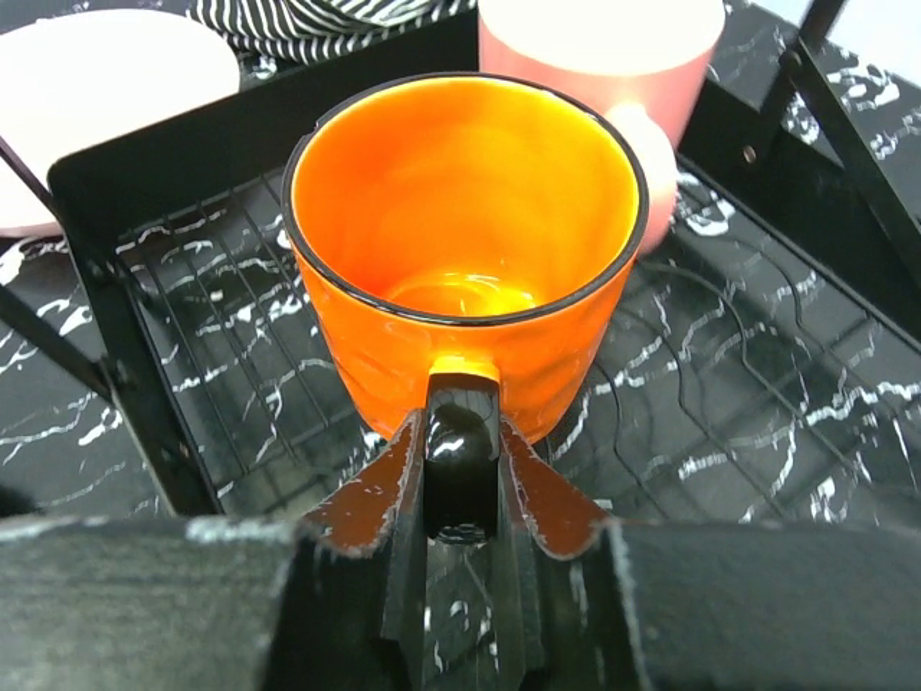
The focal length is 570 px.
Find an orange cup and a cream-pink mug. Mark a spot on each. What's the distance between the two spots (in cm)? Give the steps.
Orange cup: pixel (465, 209), depth ≈ 18.3 cm
Cream-pink mug: pixel (631, 58), depth ≈ 17.4 cm
Difference across the image ≈ 6.9 cm
Depth difference = 18.3 - 17.4 = 0.9 cm
Total distance = sqrt(difference across the image^2 + depth difference^2) = sqrt(6.9^2 + 0.9^2) = 7.0 cm
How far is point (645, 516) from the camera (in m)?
0.228
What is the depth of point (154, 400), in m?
0.196
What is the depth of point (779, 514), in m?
0.227
